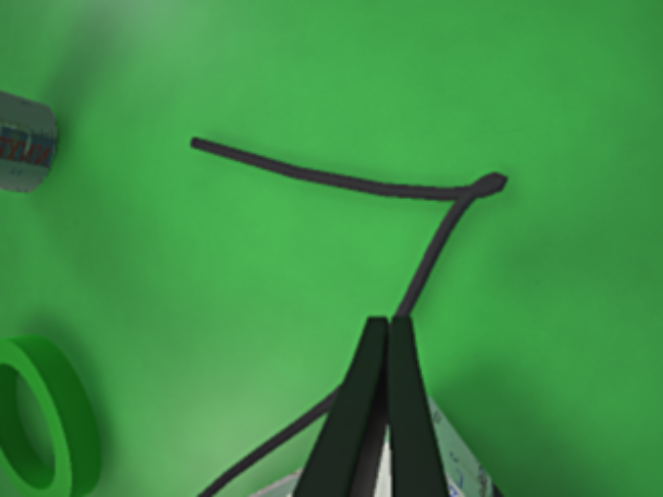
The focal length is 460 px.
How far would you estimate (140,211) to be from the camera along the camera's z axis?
20.5 cm

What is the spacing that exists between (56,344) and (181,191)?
0.413 ft

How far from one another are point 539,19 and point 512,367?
0.131 metres

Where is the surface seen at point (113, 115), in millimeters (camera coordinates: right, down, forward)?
(-115, -67, 215)

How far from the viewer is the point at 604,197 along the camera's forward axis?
0.453 feet

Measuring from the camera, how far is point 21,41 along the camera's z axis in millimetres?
258

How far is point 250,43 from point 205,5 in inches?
1.57

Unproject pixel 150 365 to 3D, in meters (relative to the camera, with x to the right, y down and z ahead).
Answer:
(-0.087, 0.054, 0.203)

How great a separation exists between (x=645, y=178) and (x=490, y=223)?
60 mm

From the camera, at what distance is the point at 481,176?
15.0 centimetres

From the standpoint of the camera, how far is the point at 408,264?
0.531ft

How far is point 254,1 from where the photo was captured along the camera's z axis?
0.616 ft

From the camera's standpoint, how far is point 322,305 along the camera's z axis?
0.173m

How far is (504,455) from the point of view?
0.487 ft

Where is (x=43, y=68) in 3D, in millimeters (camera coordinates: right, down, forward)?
(-190, -112, 243)

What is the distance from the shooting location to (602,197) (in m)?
0.138
